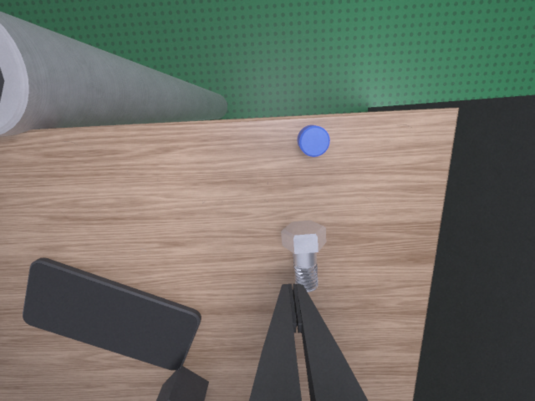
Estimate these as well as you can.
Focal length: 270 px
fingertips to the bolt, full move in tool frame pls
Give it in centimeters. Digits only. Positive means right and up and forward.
[1.2, 1.0, 3.7]
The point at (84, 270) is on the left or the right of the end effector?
left
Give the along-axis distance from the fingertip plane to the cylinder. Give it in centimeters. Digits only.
4.8
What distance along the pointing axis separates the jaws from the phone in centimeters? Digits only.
6.0
